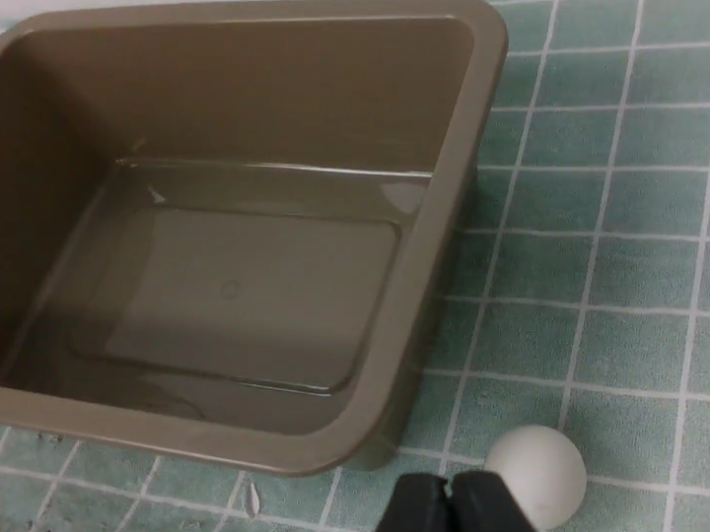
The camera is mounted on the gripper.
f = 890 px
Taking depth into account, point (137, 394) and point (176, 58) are 17.8 centimeters apart.
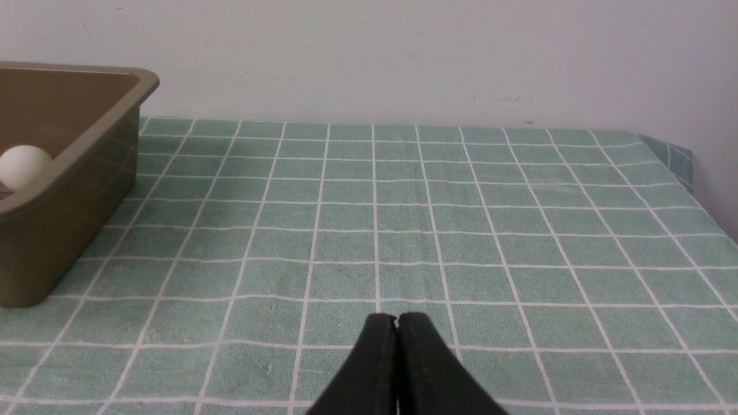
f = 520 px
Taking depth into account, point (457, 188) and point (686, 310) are 20.4 centimeters apart.
